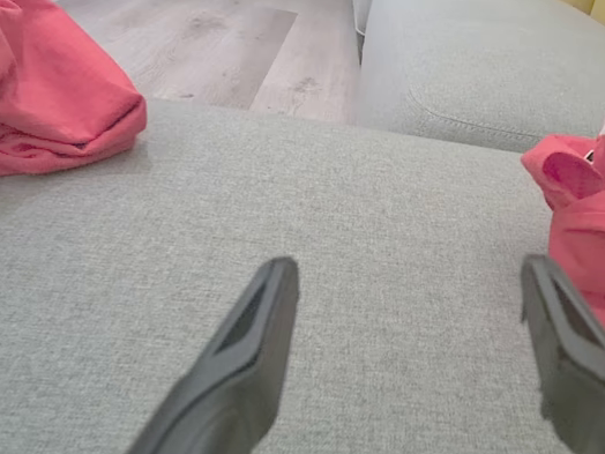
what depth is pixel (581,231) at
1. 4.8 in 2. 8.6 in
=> 2.
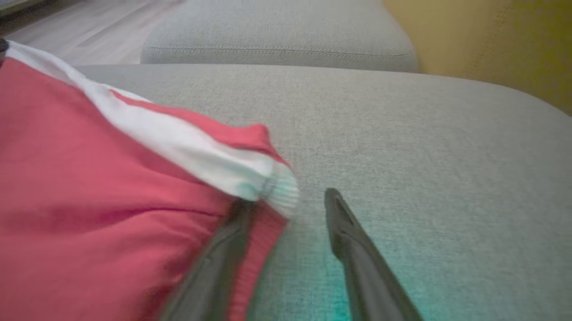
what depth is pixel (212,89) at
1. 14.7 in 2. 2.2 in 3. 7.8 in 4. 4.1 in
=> 3.
